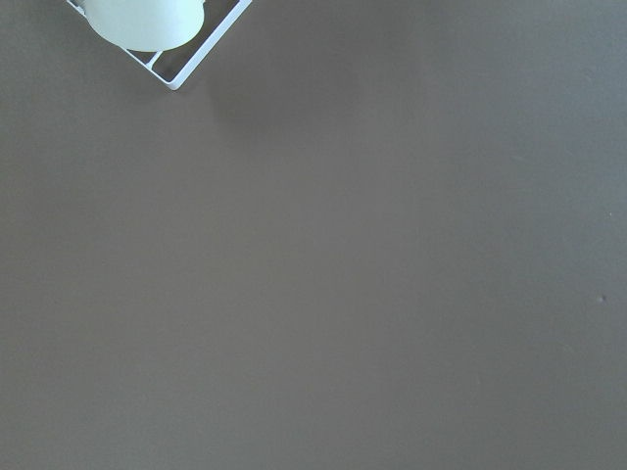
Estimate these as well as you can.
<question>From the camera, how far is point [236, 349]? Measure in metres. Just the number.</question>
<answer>0.373</answer>
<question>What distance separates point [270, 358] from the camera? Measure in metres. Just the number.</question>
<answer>0.374</answer>
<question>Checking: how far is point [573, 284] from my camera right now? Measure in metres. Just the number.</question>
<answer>0.377</answer>
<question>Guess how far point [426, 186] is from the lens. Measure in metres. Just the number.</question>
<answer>0.378</answer>
